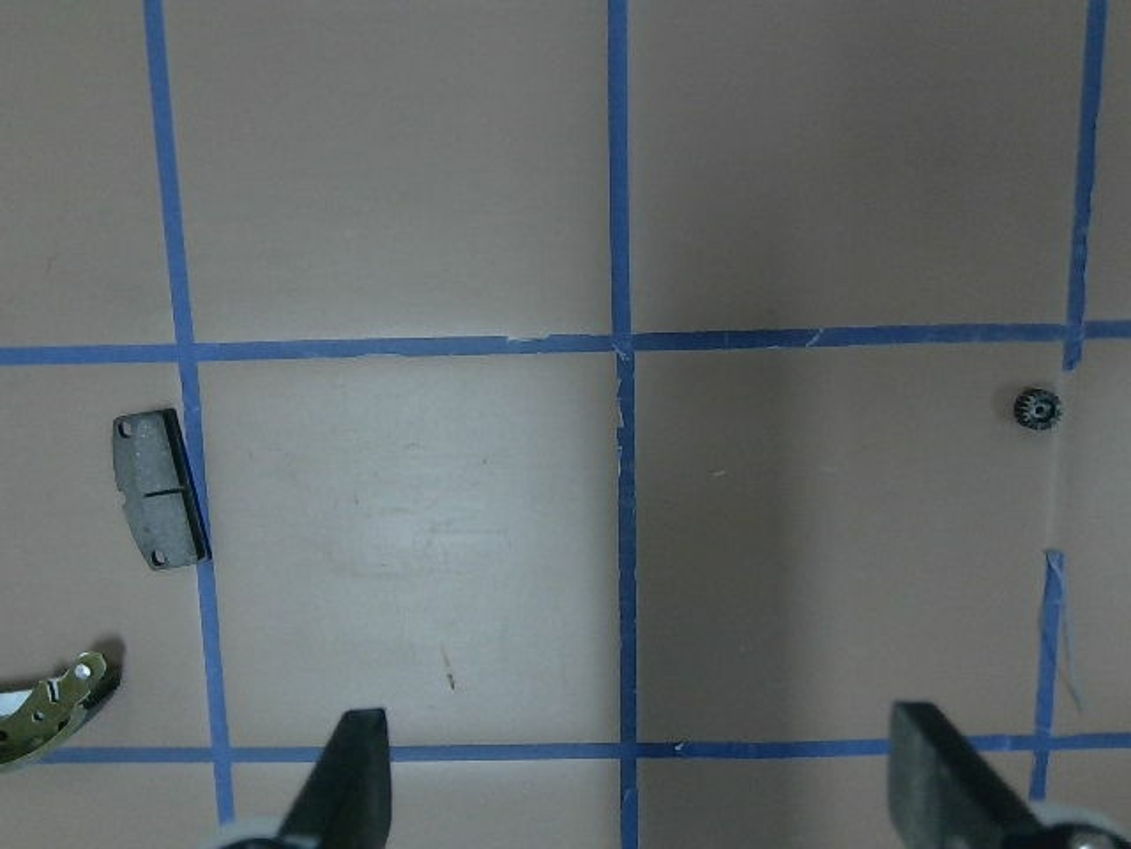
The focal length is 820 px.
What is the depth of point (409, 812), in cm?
49.2
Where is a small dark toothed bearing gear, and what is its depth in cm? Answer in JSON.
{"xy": [1038, 407], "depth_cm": 44.3}
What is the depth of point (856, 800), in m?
0.486
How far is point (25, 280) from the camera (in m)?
0.443
